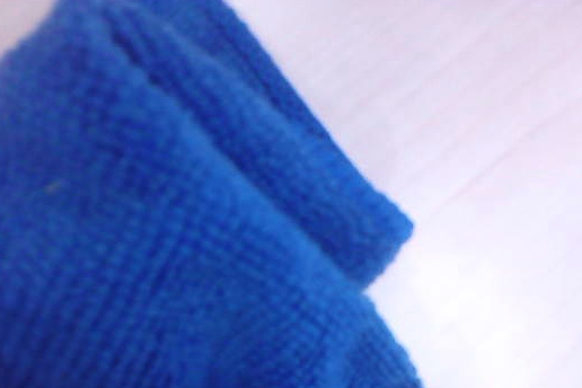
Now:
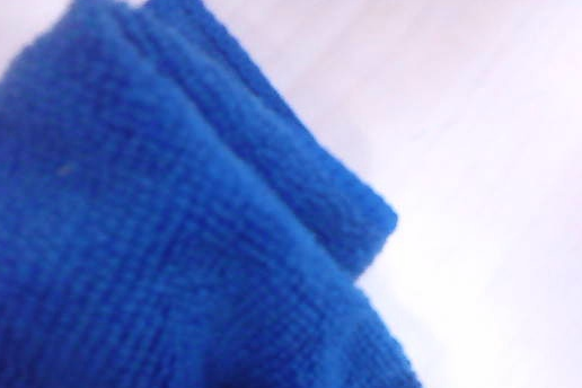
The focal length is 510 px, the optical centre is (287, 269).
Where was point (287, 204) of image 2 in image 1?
moved
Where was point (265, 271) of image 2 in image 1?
moved
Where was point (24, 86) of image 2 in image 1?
moved
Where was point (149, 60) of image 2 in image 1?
moved
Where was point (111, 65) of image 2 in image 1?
moved
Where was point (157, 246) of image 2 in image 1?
moved
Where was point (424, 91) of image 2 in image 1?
out of view
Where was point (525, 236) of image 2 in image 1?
out of view
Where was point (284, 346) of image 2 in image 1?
moved
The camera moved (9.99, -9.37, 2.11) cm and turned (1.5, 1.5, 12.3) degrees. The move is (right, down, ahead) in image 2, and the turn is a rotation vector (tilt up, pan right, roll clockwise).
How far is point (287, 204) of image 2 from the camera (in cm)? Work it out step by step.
In image 1: it moved, so can't triangulate
Depth by eye ≈ 8.7 cm
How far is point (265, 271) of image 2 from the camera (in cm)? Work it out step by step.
In image 1: it moved, so can't triangulate
Depth by eye ≈ 7.8 cm
